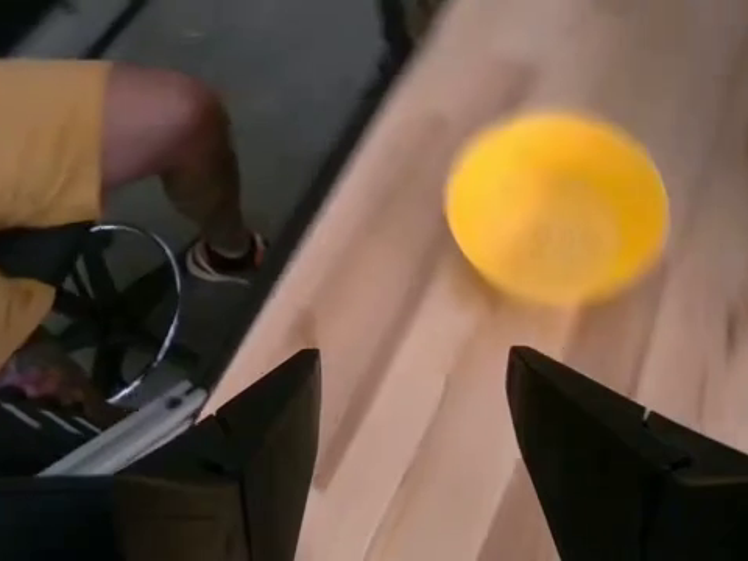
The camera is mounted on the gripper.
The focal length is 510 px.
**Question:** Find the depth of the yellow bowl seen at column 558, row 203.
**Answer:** Around 32.8 cm

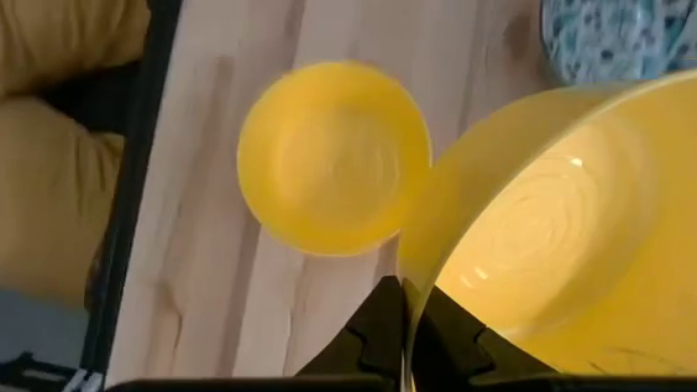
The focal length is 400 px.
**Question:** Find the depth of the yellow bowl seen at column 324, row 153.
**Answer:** Around 28.8 cm

